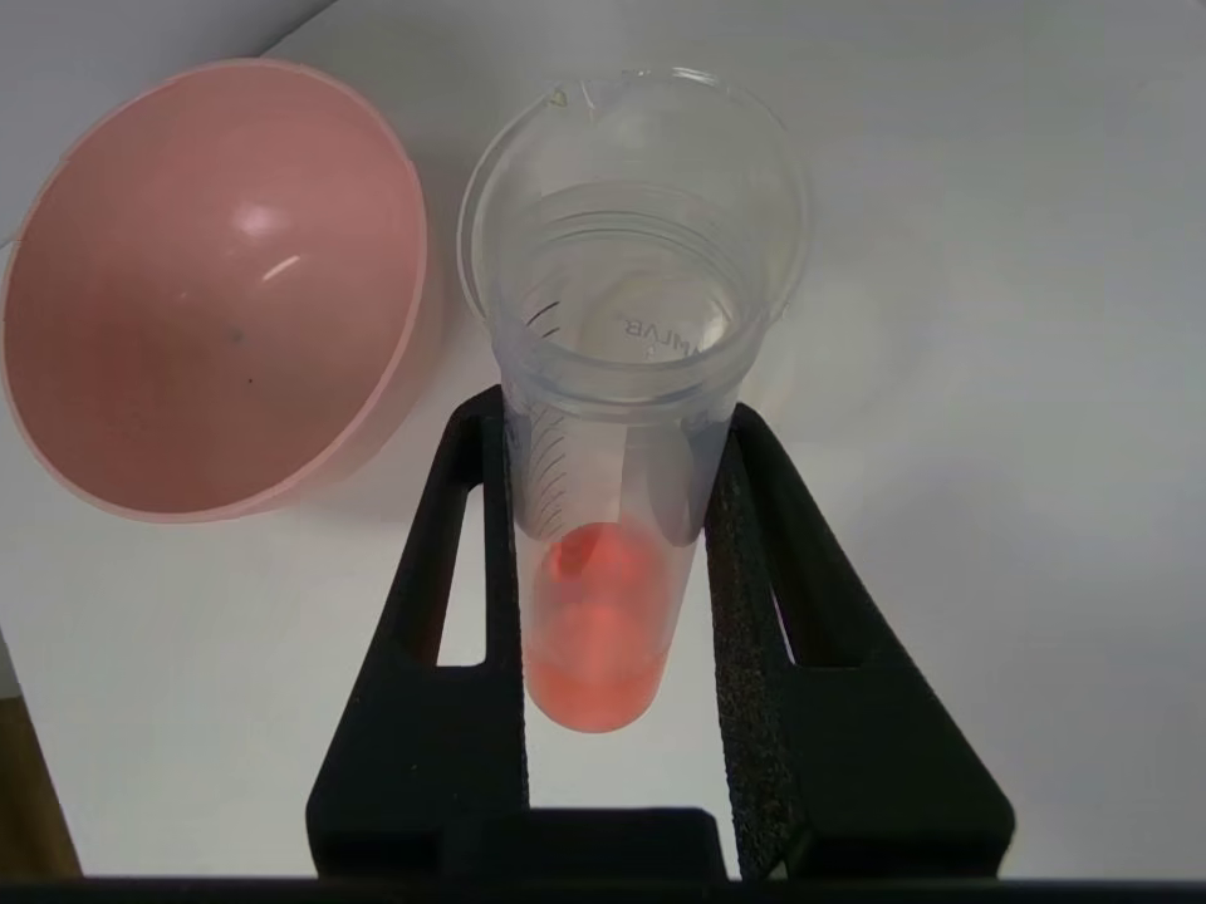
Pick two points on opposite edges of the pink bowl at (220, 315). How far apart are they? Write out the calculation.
True size ~ 14.2 cm
Edges: (1, 329), (425, 254)
Size in pixels = sqrt((425 - 1)**2 + (329 - 254)**2) = 431 px
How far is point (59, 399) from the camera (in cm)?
26.9
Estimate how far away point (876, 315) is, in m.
0.272
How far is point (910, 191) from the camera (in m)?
0.276
